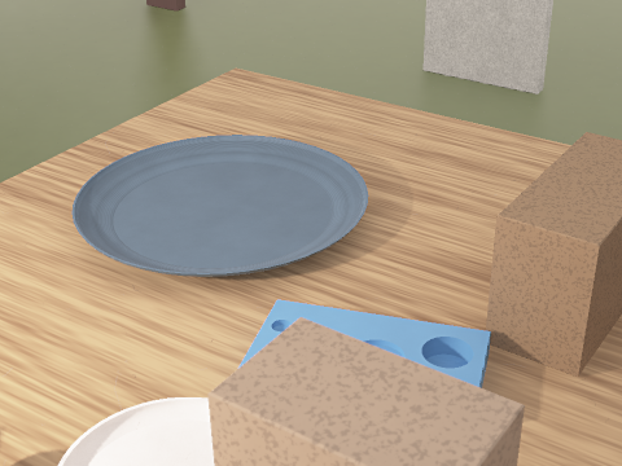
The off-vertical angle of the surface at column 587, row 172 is 90 deg.
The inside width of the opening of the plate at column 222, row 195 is 10 in.
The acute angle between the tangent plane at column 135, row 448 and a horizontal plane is 0 deg.
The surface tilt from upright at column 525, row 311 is 0 deg.
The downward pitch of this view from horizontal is 30 deg.
